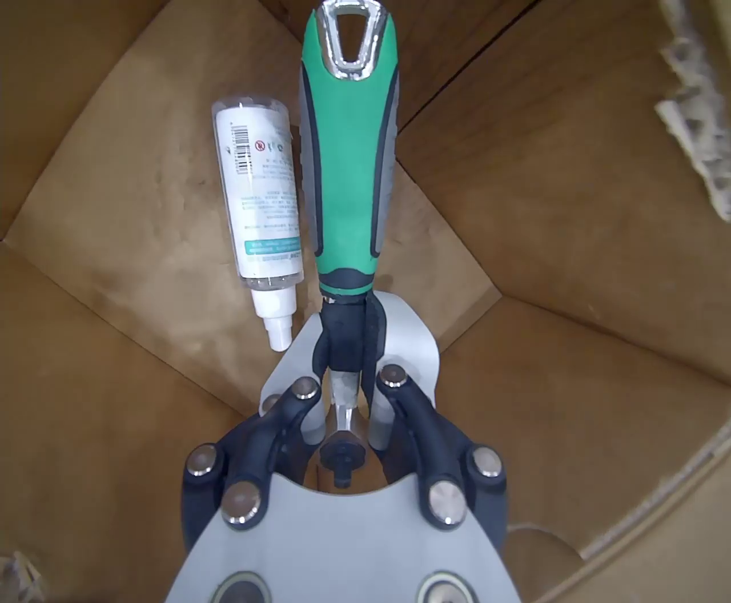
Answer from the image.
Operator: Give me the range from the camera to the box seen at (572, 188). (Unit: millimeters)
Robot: around 104 millimeters
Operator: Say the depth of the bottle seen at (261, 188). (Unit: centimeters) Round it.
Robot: around 15 centimeters
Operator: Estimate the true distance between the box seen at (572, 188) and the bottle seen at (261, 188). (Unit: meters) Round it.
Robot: around 0.15 meters
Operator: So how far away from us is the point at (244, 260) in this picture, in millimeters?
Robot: around 156 millimeters
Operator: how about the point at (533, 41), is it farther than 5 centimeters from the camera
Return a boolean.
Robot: true
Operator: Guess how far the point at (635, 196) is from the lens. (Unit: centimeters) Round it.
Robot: around 9 centimeters
